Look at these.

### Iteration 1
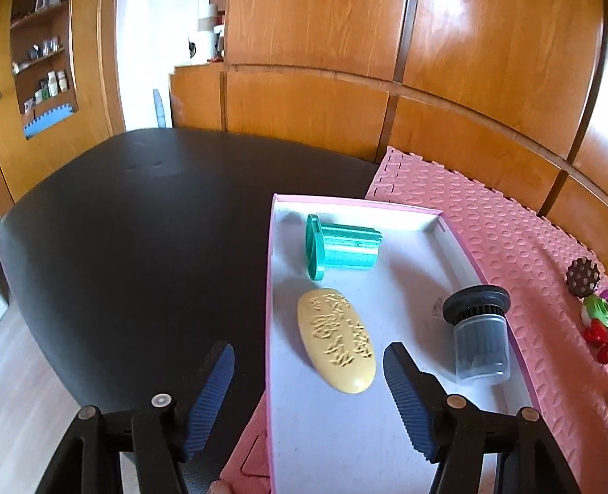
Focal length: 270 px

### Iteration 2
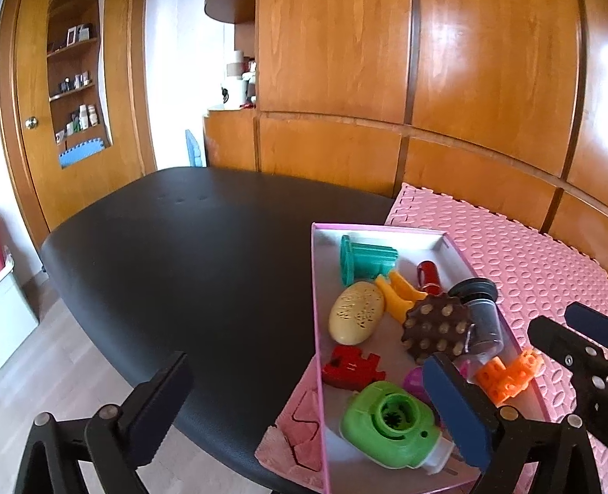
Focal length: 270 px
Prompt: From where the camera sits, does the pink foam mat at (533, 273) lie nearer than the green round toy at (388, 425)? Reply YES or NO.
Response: NO

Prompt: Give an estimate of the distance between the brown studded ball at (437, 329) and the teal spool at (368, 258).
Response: Approximately 4.4 in

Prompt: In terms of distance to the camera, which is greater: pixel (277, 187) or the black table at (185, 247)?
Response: Pixel (277, 187)

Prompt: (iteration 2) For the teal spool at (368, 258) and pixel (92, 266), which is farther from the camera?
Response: Pixel (92, 266)

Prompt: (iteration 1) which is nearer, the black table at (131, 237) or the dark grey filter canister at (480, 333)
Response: The dark grey filter canister

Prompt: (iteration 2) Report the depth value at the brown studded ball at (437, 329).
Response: Approximately 7.5 in

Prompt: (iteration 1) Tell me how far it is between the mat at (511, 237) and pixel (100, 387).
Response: Approximately 21.2 in

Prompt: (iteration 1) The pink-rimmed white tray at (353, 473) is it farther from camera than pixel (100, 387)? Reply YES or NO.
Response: NO

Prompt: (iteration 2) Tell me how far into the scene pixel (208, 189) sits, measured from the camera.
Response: Approximately 25.2 in

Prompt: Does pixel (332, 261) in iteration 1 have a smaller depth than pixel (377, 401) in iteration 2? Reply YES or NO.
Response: NO

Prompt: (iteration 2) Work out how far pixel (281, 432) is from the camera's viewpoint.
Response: Approximately 6.4 in

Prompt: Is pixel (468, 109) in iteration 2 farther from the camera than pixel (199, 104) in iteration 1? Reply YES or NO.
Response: NO

